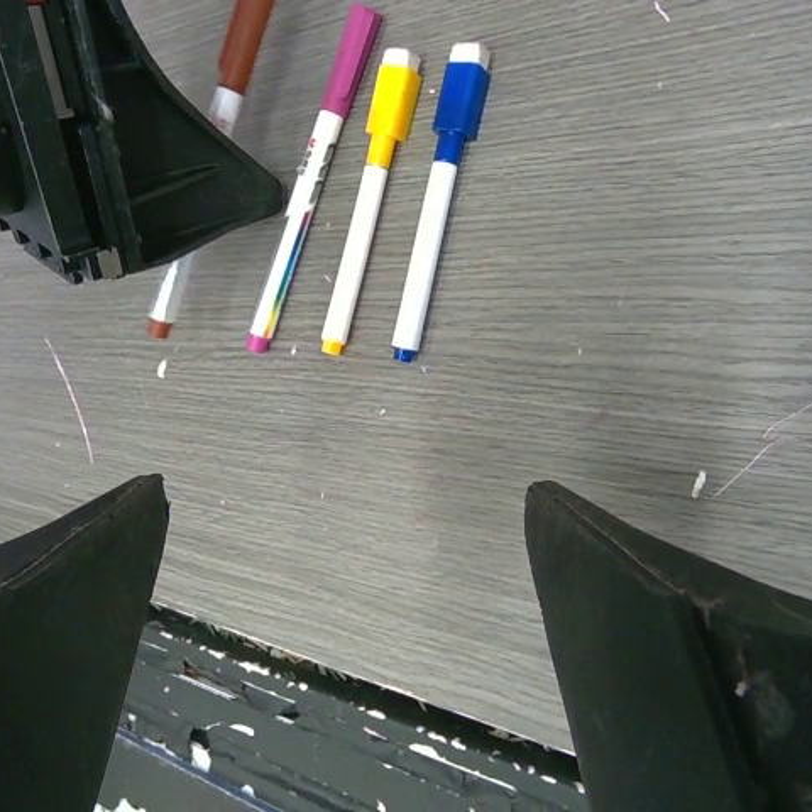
* **the yellow cap located at (398, 88) approach-axis distance ahead of gripper (mm):** 159
* **the yellow cap located at (398, 88) sideways distance from gripper (mm; use signs: + is right):** 18
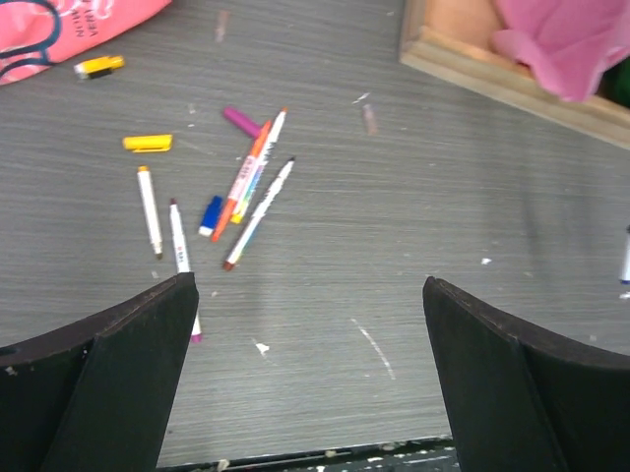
* **the white pen located at (145, 182) approach-axis distance ahead of gripper (mm):** 181
* **the white pen located at (145, 182) sideways distance from gripper (mm; count right as positive):** -155
